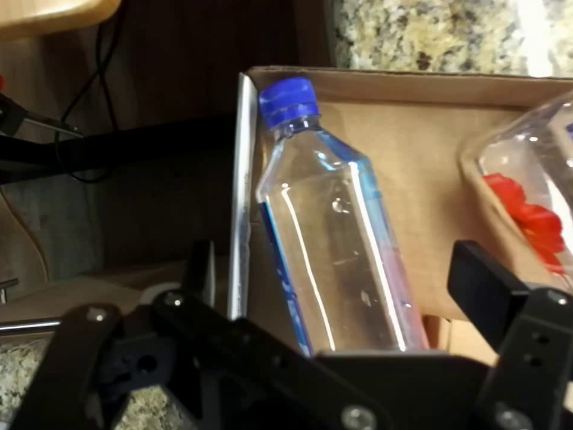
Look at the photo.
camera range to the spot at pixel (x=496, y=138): 10.3 inches
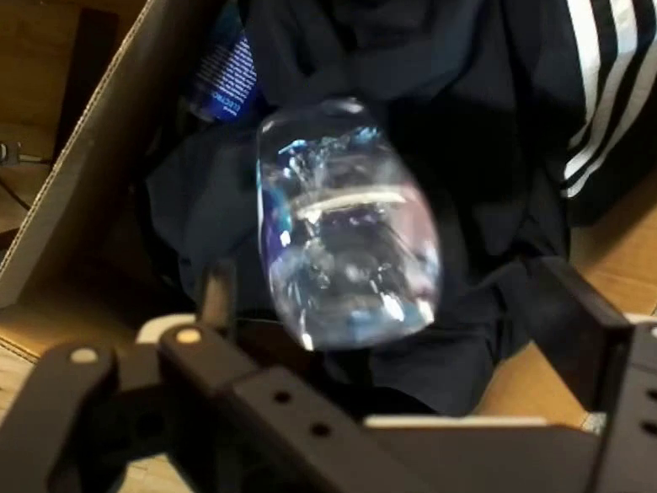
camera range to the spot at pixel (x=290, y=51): 14.6 inches
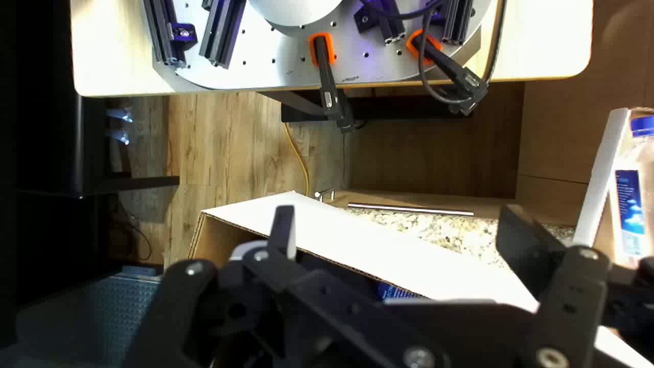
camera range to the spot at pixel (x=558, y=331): 3.0 inches
